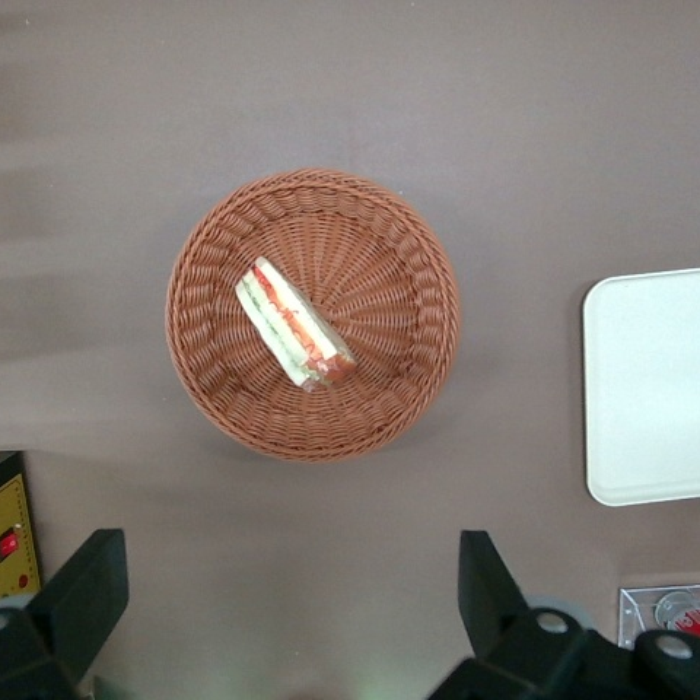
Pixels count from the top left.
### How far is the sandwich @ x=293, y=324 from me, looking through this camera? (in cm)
51.9 cm.

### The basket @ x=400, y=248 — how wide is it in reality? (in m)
0.289 m.

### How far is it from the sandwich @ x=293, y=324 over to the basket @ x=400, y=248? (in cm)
14.6 cm.

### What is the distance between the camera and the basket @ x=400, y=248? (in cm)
58.0 cm.

